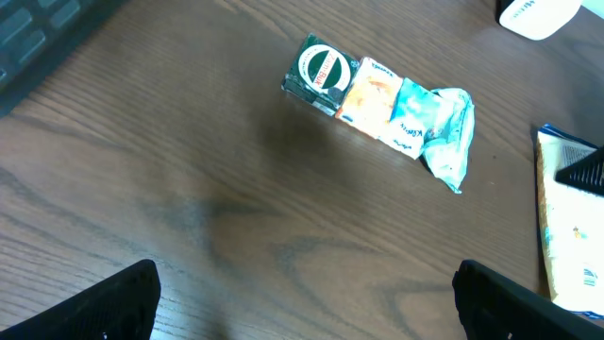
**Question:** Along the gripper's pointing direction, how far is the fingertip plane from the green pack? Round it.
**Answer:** 0.24 m

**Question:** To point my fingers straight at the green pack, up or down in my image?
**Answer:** up

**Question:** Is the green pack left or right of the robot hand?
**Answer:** right

